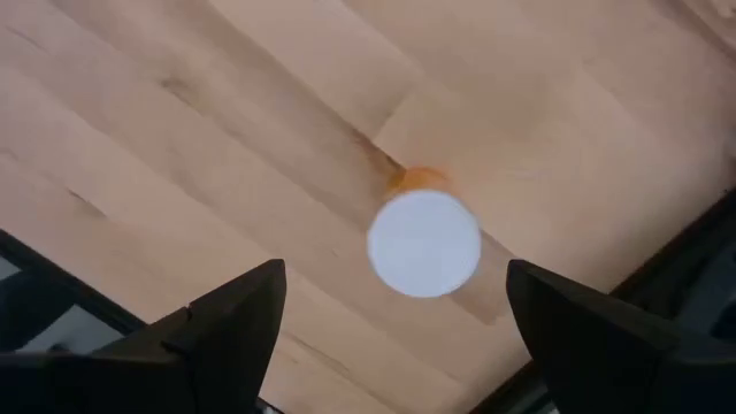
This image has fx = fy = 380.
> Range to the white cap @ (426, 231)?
146 millimetres, roughly.
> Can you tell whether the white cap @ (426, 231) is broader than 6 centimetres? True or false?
false
